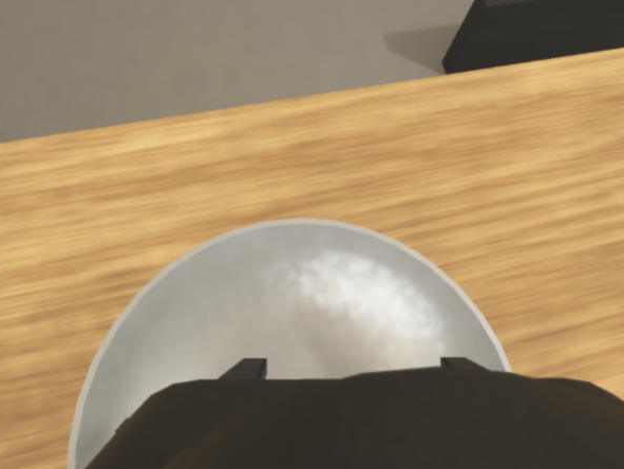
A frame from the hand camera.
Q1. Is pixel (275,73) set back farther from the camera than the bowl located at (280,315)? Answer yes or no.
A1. Yes.

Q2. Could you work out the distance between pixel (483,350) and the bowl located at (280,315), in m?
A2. 0.109 metres.

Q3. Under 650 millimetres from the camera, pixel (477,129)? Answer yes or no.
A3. Yes.

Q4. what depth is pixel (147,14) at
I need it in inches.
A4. 52.8 inches.

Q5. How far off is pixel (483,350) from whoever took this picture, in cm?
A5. 22.6 centimetres.

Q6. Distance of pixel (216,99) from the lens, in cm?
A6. 127.1 centimetres.

